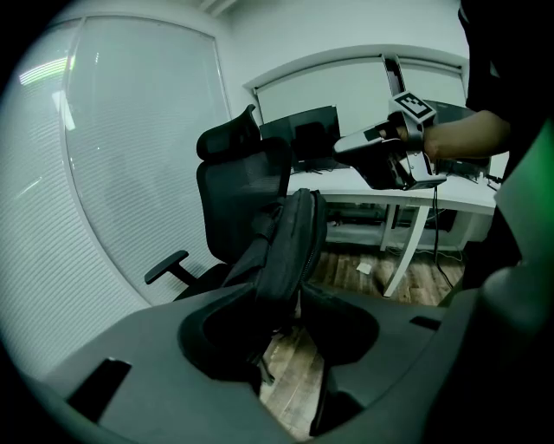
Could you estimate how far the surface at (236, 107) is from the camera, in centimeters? Roughly 103.1 cm.
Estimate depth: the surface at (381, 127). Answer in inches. Roughly 5.5 in.
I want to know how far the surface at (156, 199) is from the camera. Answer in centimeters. Roughly 60.2 cm.
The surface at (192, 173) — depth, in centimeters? Roughly 79.5 cm.
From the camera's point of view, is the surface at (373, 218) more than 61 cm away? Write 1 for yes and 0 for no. 1
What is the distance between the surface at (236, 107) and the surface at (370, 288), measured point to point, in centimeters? Roughly 201.8 cm.
